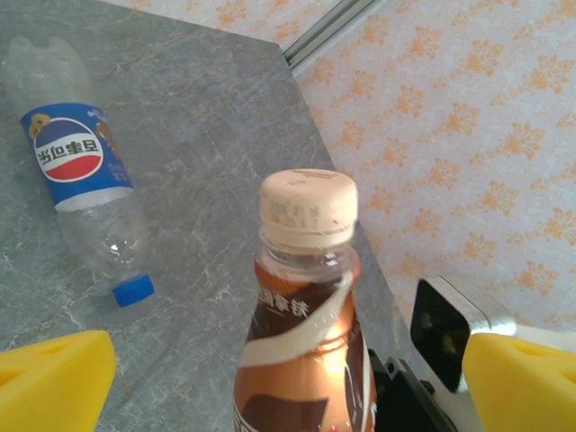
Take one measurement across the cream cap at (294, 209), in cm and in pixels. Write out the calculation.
Physical size ≈ 3.2 cm
Opposite edges: (259, 209), (357, 209)
Size in pixels = 357 - 259 = 98 px
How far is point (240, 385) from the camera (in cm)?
12.8
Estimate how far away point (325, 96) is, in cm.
71.3
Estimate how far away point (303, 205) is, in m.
0.11
